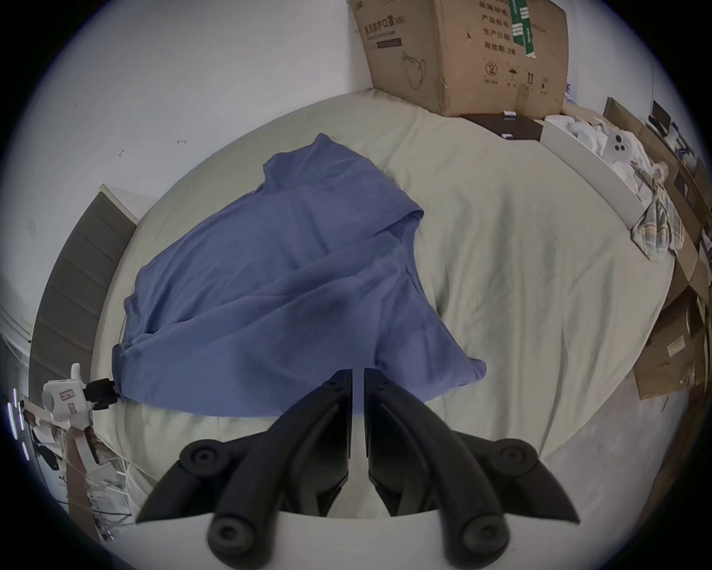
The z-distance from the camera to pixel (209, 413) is 0.169 metres.
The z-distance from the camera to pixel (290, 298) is 0.202 metres.
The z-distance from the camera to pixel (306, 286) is 0.205 metres.
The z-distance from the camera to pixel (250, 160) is 0.463 metres.
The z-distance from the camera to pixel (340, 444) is 0.074 metres.
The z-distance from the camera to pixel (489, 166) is 0.251 metres.
